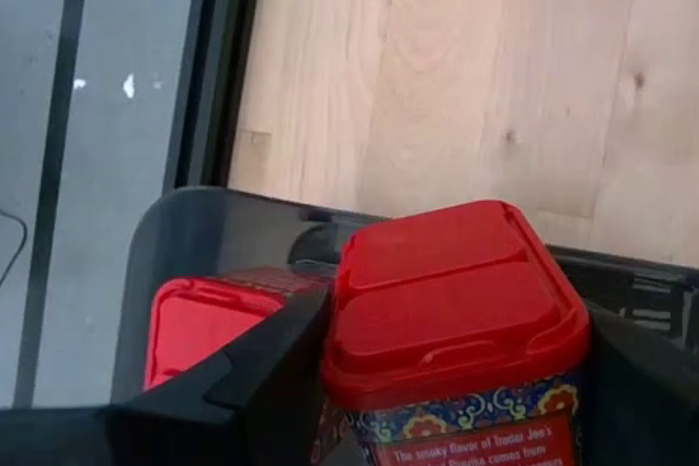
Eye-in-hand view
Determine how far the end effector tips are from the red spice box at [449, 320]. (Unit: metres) Approx. 0.028 metres
